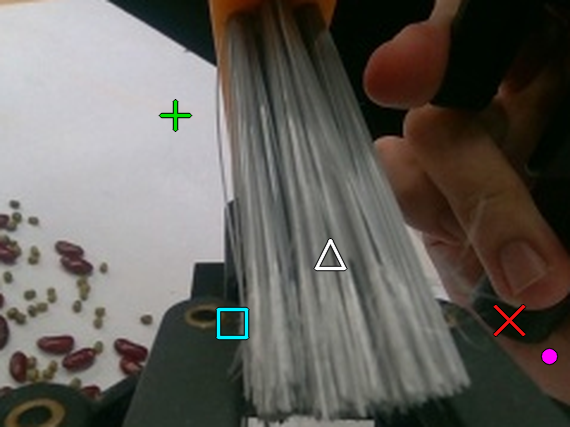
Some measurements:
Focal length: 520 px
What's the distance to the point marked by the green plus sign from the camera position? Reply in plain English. About 41.6 centimeters from the camera.
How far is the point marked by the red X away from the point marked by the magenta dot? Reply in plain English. Somewhere around 1.7 centimeters.
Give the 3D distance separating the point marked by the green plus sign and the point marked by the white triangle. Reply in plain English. approx 36.7 centimeters
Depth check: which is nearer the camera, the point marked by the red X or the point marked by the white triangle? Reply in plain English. The point marked by the white triangle sits closer.
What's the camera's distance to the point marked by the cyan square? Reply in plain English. That's 7.9 centimeters.
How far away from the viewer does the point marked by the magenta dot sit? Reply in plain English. Around 15.1 centimeters.
